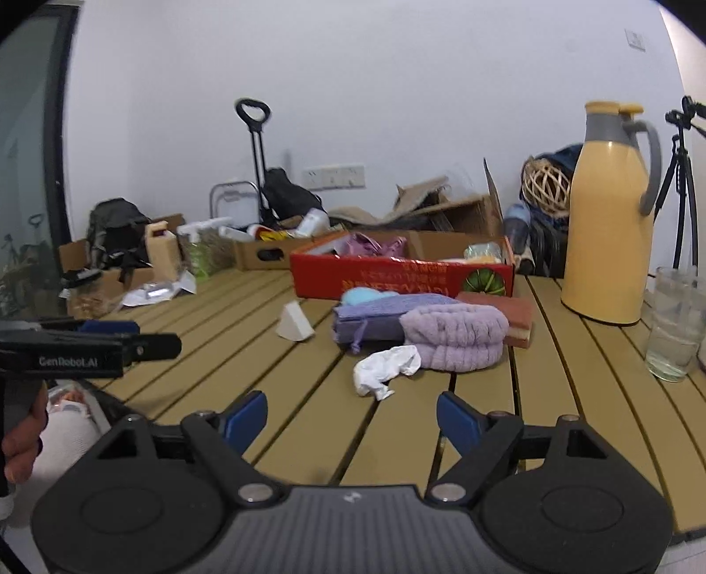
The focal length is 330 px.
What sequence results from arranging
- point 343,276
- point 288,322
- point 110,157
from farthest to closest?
point 110,157, point 343,276, point 288,322

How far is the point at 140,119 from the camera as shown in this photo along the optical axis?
52.31 inches

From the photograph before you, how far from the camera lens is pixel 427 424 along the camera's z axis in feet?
0.771

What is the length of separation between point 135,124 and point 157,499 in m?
2.147

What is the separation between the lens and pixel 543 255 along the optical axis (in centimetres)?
54.9

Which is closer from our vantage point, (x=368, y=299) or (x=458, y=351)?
(x=458, y=351)

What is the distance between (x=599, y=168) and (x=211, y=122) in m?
1.540

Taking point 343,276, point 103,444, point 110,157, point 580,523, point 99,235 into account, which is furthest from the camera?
point 110,157

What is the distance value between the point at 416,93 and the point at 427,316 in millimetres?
1055

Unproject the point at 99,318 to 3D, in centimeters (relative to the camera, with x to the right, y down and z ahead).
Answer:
(-50.7, -0.1, 51.0)

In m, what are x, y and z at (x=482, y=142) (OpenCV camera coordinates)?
(0.441, -0.608, 0.955)

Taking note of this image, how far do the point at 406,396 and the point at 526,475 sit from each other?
0.705 feet

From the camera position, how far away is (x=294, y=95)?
1.090 meters

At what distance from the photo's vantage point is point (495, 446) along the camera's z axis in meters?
0.073

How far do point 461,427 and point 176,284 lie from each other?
69.8 centimetres

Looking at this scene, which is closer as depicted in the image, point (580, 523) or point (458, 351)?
point (580, 523)

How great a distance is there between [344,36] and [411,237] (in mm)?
999

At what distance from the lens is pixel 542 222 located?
688mm

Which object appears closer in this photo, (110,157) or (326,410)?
(326,410)

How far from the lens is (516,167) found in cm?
94.4

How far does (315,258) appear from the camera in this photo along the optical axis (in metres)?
0.468

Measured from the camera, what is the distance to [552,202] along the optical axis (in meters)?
0.809

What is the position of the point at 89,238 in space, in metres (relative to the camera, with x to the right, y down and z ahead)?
(-1.422, -0.435, 1.299)
